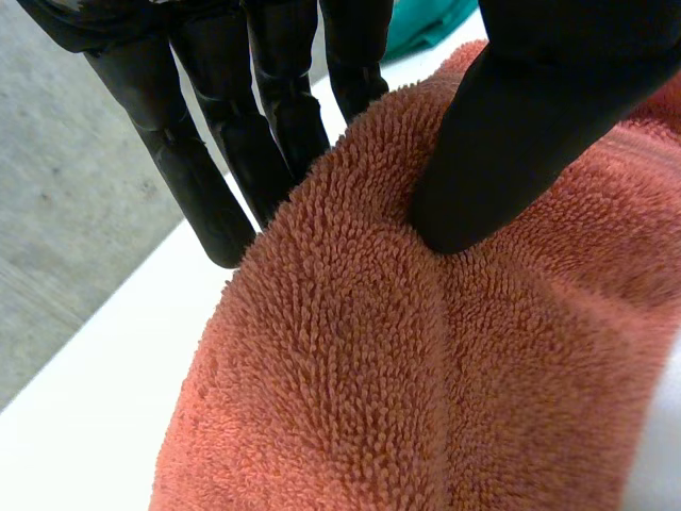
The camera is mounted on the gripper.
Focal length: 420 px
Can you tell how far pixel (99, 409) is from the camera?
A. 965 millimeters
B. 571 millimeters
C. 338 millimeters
C
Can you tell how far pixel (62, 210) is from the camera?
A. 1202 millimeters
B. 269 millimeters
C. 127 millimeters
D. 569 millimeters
D
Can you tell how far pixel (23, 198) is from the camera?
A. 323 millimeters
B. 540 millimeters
B
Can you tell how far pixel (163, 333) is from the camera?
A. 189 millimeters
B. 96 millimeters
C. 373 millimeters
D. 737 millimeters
C
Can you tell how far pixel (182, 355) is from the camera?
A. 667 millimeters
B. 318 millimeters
B
